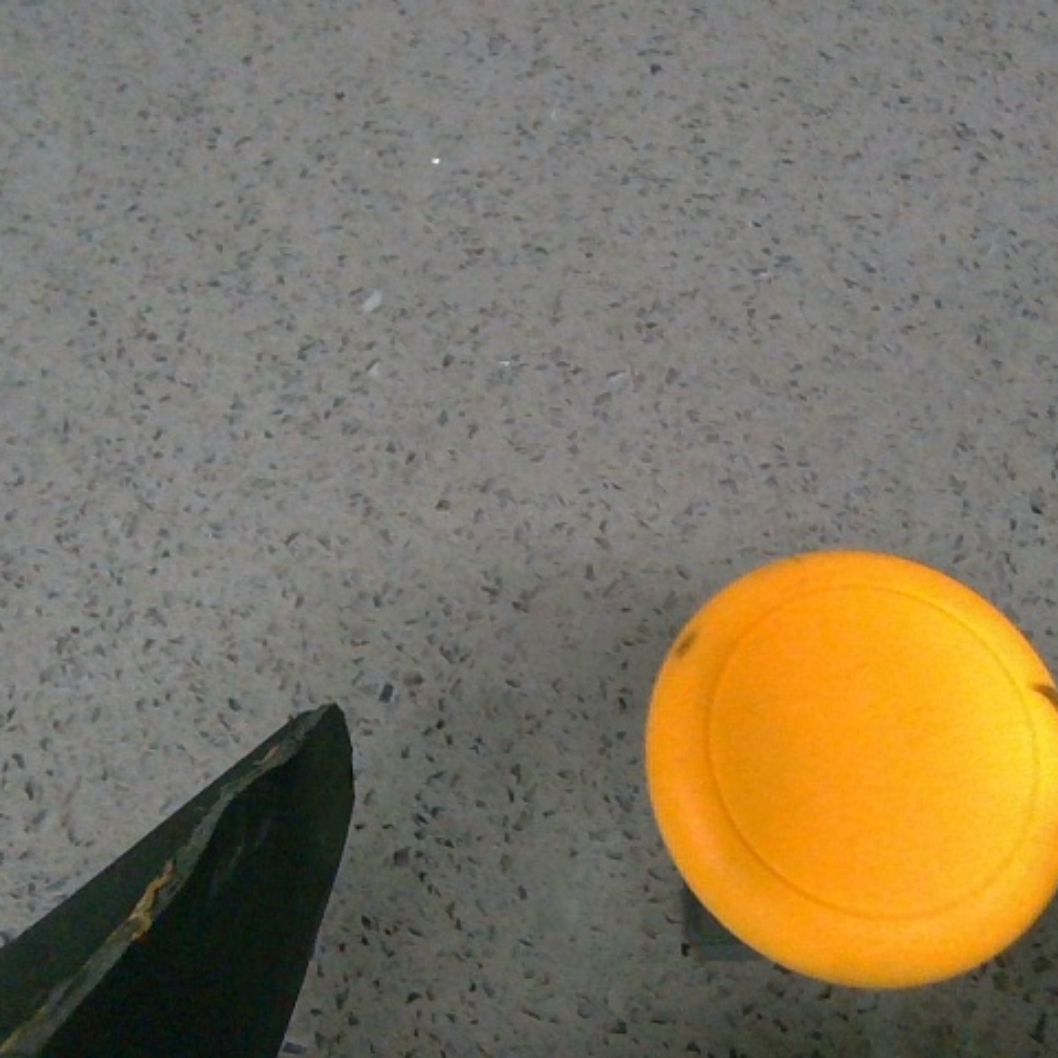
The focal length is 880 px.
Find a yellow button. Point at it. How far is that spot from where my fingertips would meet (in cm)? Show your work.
Where the fingertips would meet: at (705, 701), depth ≈ 10.2 cm
Yellow button: at (865, 750), depth ≈ 7.5 cm
Forward = object depth - fingertip depth = 7.5 - 10.2 = -2.7 cm
Right of the fingertips ≈ 1.1 cm
Down from the fingertips ≈ -0.1 cm
Straight-line distance = √(forward² + right² + down²) = √((-2.7)² + 1.1² + (-0.1)²) = 2.9 cm
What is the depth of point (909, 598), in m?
0.08
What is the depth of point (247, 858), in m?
0.08
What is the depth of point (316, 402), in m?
0.18
